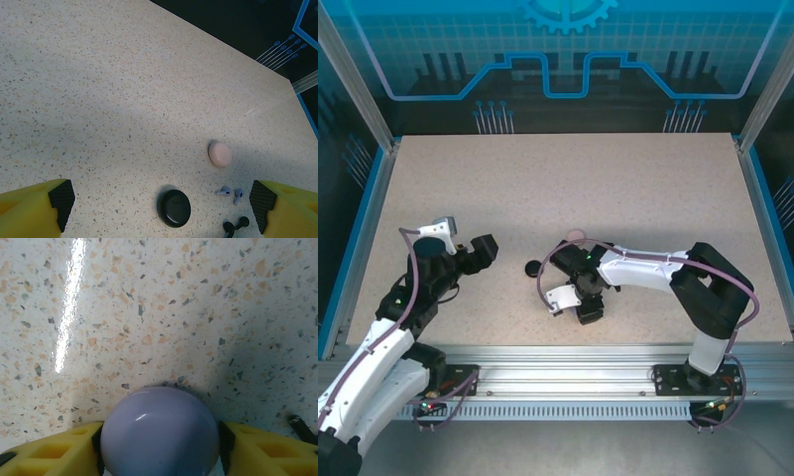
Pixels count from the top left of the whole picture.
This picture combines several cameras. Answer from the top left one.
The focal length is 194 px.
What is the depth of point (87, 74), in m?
0.308
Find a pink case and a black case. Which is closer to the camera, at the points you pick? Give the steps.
Pink case: at (220, 153), depth: about 35.4 cm
Black case: at (174, 208), depth: about 25.9 cm
Depths: 25.9 < 35.4
Closer: black case
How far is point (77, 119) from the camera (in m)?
0.267
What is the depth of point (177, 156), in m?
0.326
